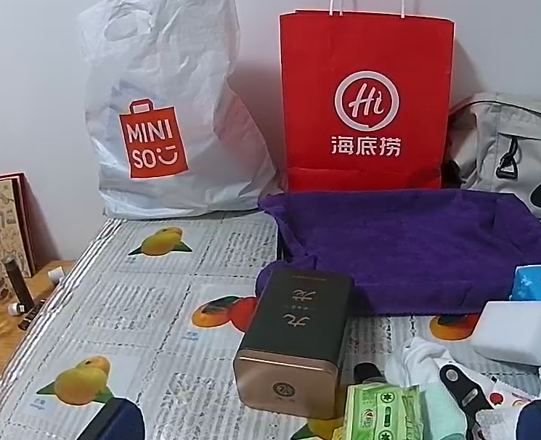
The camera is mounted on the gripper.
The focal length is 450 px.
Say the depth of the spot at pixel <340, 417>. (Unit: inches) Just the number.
13.3
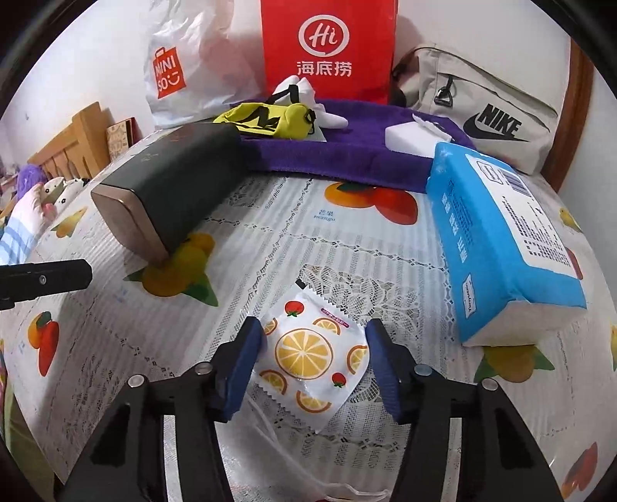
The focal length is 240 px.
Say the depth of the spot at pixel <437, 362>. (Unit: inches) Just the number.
4.3
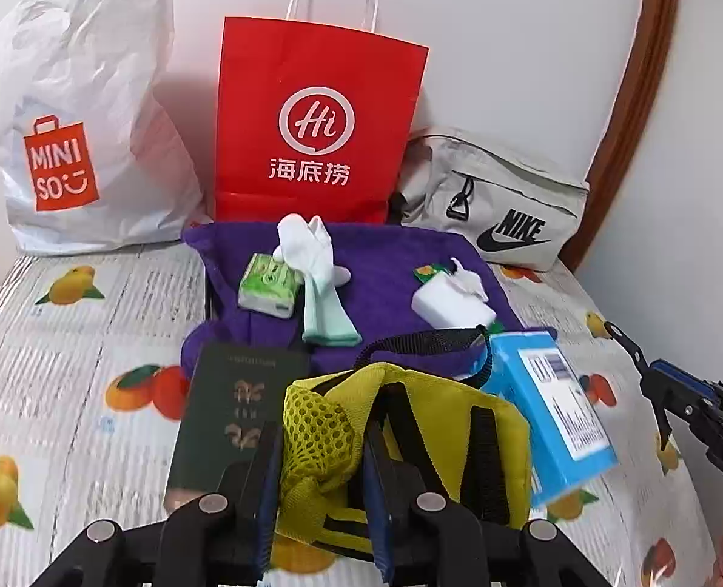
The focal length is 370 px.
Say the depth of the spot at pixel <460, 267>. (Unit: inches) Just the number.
17.6
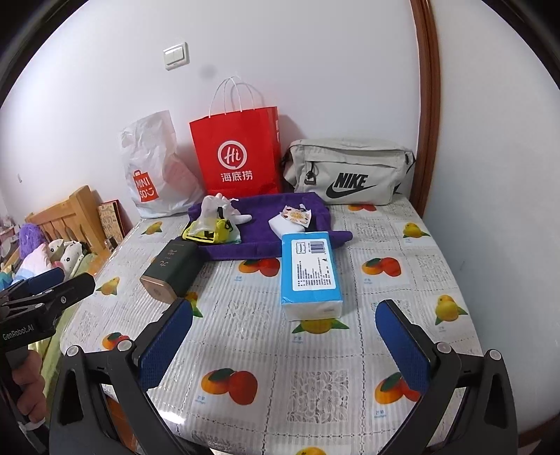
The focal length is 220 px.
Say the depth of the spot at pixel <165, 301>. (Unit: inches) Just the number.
14.2
